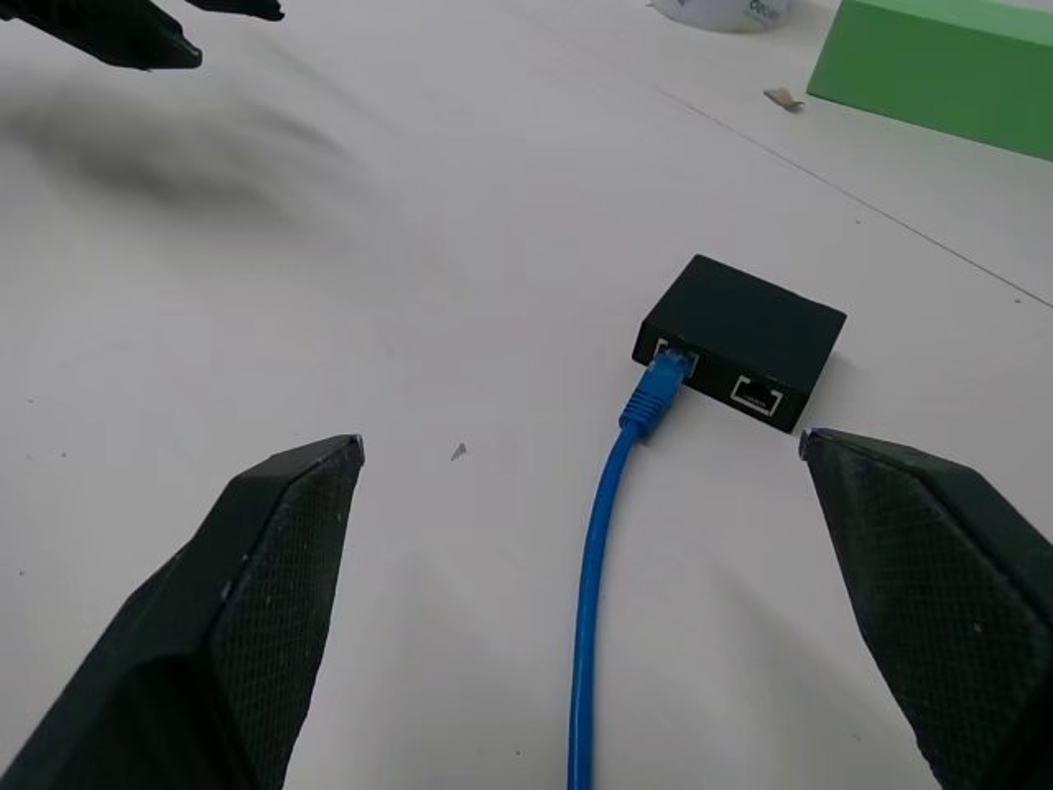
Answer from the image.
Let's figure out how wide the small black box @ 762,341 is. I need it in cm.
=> My estimate is 5.1 centimeters.
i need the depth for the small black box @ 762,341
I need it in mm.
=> About 194 millimeters from the camera.
